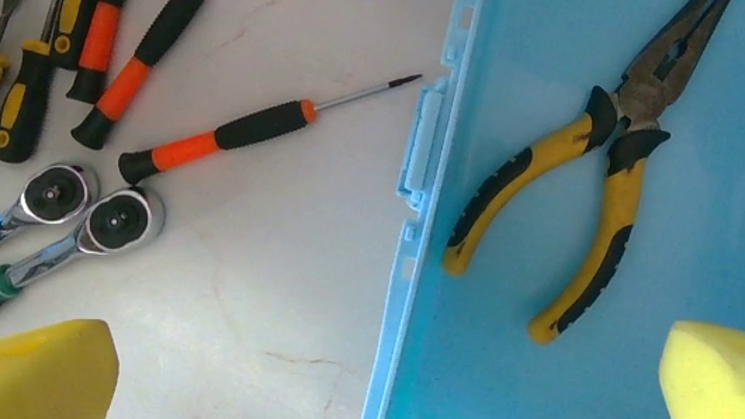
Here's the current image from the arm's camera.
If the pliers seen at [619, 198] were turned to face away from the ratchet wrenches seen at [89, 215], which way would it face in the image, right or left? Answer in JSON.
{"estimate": "right"}
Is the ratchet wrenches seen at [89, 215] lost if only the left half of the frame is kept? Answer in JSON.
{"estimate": "no"}
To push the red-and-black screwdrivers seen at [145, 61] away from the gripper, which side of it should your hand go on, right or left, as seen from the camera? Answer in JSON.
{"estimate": "right"}
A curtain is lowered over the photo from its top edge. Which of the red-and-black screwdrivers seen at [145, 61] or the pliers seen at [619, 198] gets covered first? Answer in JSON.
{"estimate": "the red-and-black screwdrivers"}
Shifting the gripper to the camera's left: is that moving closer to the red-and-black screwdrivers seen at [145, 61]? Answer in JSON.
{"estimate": "yes"}
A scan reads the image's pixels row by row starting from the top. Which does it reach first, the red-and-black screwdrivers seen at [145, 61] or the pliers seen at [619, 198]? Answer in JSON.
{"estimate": "the red-and-black screwdrivers"}
